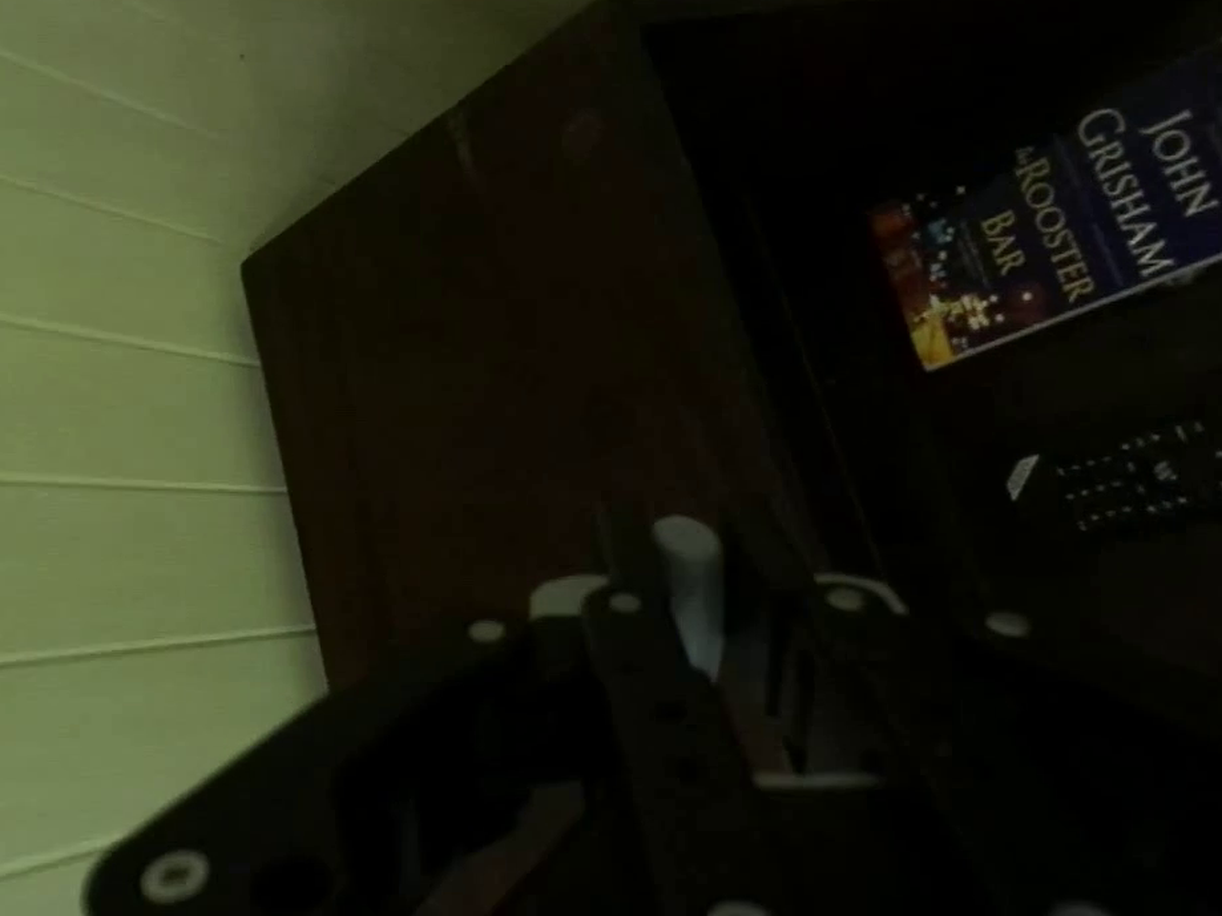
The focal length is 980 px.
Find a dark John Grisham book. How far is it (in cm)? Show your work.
Location: (1164, 186)
Opposite edges: (1058, 134), (1123, 296)
Apparent span = √((1123 − 1058)² + (296 − 134)²) = 175 px
True span ≈ 9.5 cm
Distance from the camera = focal length × true span ÷ apparent span = 980 × 9.5 ÷ 175 = 53.2 cm
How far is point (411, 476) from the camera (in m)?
0.504
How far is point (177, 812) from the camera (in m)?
0.090
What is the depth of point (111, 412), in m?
0.514
